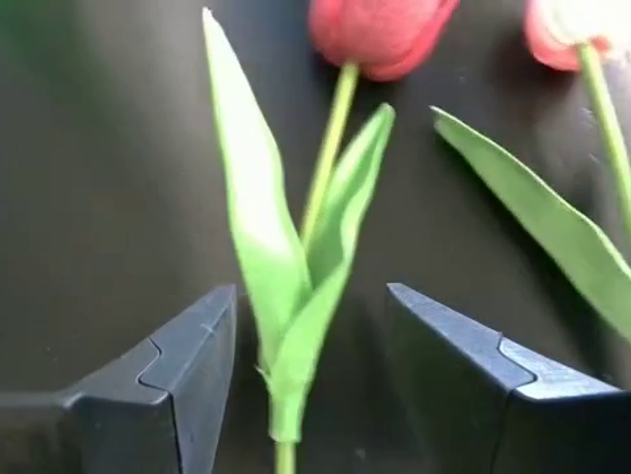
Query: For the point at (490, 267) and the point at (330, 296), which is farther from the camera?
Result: The point at (490, 267).
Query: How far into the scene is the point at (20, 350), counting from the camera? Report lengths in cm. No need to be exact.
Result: 12 cm.
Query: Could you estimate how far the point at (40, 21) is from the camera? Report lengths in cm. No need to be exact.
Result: 15 cm.
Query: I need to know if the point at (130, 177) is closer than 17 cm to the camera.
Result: Yes.
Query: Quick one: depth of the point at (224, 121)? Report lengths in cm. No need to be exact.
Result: 13 cm.
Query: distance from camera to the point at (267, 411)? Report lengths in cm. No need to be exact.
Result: 12 cm.
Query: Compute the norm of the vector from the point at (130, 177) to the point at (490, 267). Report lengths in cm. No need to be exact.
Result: 12 cm.
